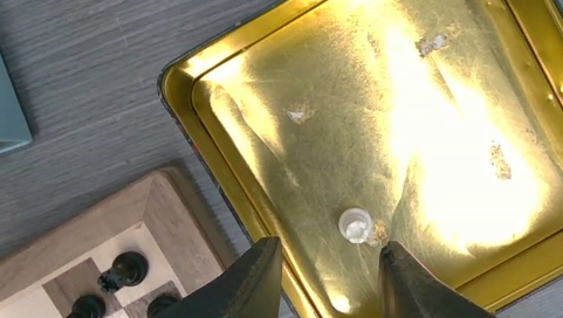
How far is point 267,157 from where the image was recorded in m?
0.28

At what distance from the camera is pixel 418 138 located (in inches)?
10.46

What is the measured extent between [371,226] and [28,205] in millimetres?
189

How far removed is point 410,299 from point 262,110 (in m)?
0.19

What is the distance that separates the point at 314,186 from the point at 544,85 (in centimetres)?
13.4

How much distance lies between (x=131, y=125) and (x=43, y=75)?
0.05 metres

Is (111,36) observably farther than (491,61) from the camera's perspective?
Yes

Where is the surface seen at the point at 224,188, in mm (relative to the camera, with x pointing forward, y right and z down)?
(228, -25, 13)

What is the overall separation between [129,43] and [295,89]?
0.09 metres

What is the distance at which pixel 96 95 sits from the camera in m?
0.29

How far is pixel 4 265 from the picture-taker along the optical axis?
0.27m

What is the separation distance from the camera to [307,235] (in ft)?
0.90

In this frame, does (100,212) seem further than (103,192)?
No

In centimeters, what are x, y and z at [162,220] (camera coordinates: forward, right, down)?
(26.1, -5.9, 3.1)

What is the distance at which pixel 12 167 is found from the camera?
11.57 inches

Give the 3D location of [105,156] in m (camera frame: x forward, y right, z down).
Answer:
(0.288, -0.094, -0.001)

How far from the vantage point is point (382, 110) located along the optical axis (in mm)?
267

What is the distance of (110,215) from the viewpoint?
0.26m

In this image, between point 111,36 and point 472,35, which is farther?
point 111,36

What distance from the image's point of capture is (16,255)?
0.883 ft

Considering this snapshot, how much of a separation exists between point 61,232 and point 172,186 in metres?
0.06
